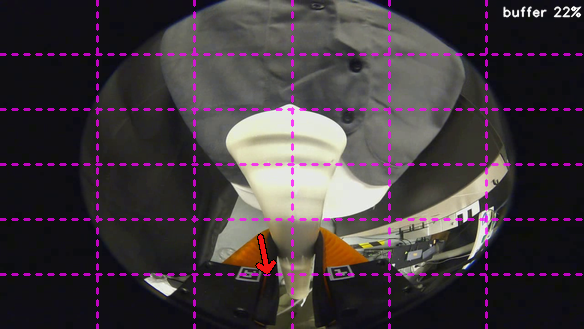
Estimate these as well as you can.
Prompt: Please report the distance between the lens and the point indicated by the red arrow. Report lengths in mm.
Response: I'd estimate 69 millimetres.

